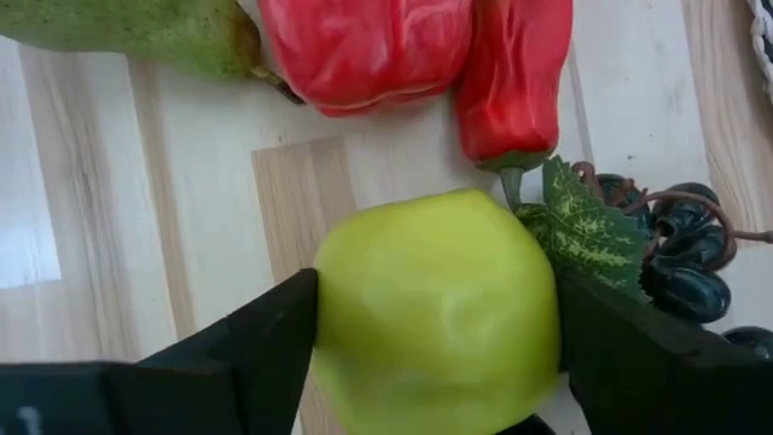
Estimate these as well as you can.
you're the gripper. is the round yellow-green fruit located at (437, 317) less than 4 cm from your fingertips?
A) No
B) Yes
B) Yes
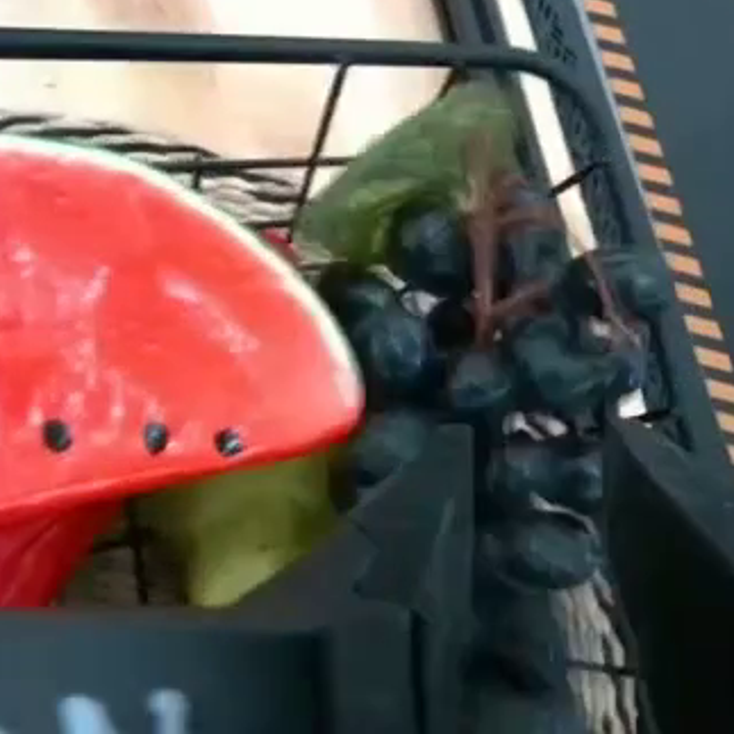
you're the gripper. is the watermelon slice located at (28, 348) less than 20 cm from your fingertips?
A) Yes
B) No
A) Yes
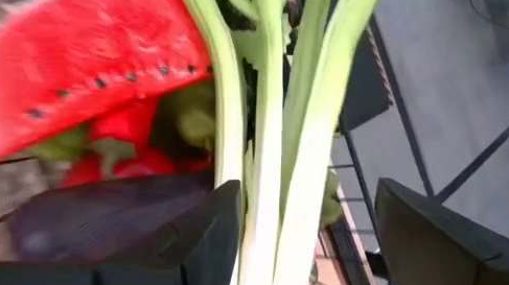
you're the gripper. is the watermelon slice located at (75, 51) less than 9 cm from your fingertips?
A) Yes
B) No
B) No
